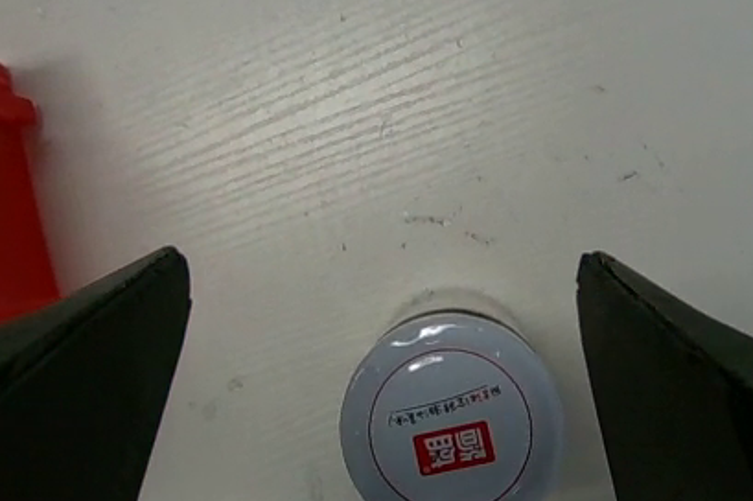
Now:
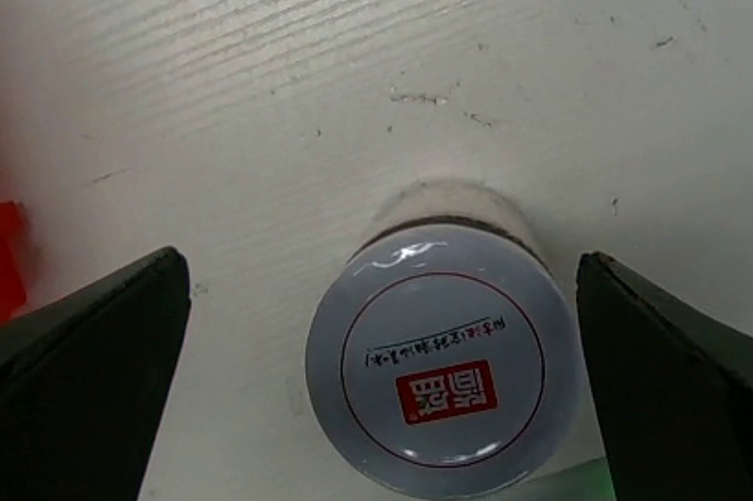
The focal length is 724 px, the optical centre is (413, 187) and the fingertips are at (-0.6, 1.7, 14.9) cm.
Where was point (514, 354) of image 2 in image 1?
[508, 416]
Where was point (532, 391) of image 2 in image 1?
[523, 448]
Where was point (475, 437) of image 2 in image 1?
[477, 487]
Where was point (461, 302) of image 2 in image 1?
[465, 373]
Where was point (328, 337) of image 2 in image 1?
[359, 402]
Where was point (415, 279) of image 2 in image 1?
[429, 354]
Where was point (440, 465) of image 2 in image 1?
out of view
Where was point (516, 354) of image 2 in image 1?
[509, 417]
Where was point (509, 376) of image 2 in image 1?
[503, 435]
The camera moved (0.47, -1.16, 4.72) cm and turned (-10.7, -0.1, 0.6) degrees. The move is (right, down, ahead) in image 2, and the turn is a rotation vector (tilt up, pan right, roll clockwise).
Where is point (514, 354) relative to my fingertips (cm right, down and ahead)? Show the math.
In image 1: (508, 416)
Lens distortion: small
Corrected for the turn = (508, 416) rotated by (10.7, 0.1, -0.6) degrees = (507, 273)
Disparity in y = 273 - 354 = -81 px
Pixels from centre = 273 - 187 = 86 px
Depth = (focal length * move down - pixels from centre * move ahead) / disparity = (724 * (-1.16) - 86 * 4.72) / (-81) = (-839.84 - 405.92) / (-81) = -1245.76 / (-81) = 15.4 cm
Right of the camera = (x - centre x) * depth / focal length = (514 - 413) * 15.4 / 724 = 2.1 cm
Down from the camera = (y - centre y) * depth / focal length = (354 - 187) * 15.4 / 724 = 3.6 cm
From the fingertips = (right, down, depth) - fingertips = (2.1, 3.6, 15.4) - (-0.6, 1.7, 14.9) = (2.7, 1.9, 0.5) cm
If I closed now, would that point be between the fingertips? maybe
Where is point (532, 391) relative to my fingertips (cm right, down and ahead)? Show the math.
In image 1: (523, 448)
Lens distortion: small
Corrected for the turn = (523, 448) rotated by (10.7, 0.1, -0.6) degrees = (521, 302)
Disparity in y = 302 - 391 = -89 px
Pixels from centre = 302 - 187 = 115 px
Depth = (focal length * move down - pixels from centre * move ahead) / disparity = (724 * (-1.16) - 115 * 4.72) / (-89) = (-839.84 - 542.8) / (-89) = -1382.64 / (-89) = 15.5 cm
Right of the camera = (x - centre x) * depth / focal length = (532 - 413) * 15.5 / 724 = 2.5 cm
Down from the camera = (y - centre y) * depth / focal length = (391 - 187) * 15.5 / 724 = 4.4 cm
From the fingertips = (right, down, depth) - fingertips = (2.5, 4.4, 15.5) - (-0.6, 1.7, 14.9) = (3.1, 2.7, 0.6) cm
If I closed now, would that point be between the fingertips? no
